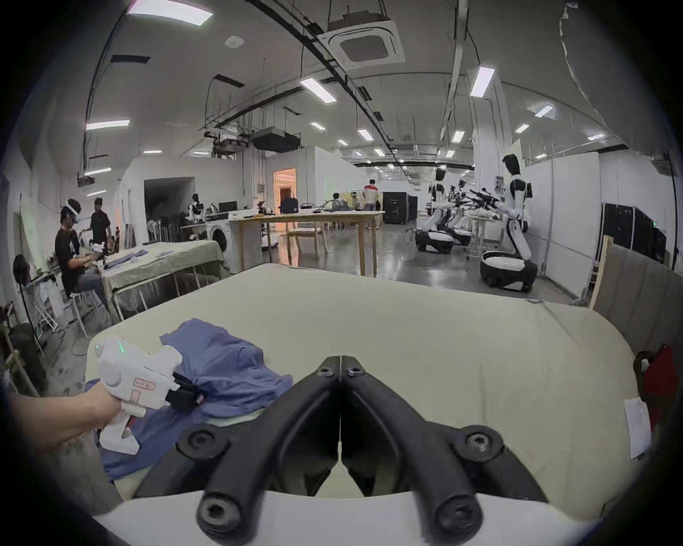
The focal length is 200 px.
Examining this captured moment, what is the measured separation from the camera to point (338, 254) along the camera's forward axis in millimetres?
3506

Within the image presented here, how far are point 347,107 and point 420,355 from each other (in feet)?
27.817

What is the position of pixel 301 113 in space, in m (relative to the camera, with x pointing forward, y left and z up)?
(6.592, 1.656, 6.651)

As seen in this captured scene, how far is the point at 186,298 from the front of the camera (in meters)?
0.767

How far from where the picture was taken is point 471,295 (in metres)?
0.754

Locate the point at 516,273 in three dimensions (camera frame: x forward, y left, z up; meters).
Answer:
(1.615, -1.855, 0.002)

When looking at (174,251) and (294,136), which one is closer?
(174,251)

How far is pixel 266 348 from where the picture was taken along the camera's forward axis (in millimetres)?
484

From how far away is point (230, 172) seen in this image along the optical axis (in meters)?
6.380

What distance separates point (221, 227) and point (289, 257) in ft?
4.049

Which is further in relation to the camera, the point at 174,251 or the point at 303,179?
the point at 303,179

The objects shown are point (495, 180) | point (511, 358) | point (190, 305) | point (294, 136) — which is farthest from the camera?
point (294, 136)

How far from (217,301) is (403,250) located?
3.430m

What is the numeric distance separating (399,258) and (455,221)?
209.3cm

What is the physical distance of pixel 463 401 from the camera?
29.5 cm

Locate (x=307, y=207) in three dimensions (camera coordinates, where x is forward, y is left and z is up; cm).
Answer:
(218.0, 38.5, 74.6)

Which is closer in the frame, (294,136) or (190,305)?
(190,305)

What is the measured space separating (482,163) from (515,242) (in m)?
3.807

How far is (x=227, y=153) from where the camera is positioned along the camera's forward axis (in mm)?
5992

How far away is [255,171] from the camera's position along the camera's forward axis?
22.216 ft

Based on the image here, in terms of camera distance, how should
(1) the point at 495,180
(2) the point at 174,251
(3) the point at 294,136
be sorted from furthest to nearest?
(3) the point at 294,136 → (1) the point at 495,180 → (2) the point at 174,251

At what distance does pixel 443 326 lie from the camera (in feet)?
1.828

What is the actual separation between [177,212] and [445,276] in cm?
756.3
